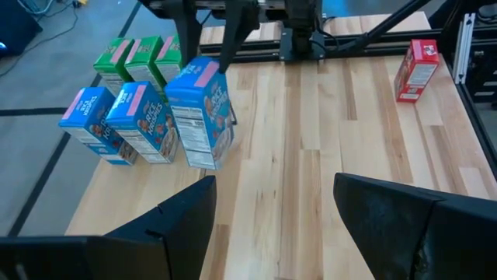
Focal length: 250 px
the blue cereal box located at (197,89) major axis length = 0.130 metres
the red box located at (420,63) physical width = 0.065 metres
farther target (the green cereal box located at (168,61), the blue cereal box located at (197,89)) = the green cereal box
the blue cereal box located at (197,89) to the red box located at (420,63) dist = 0.474 metres
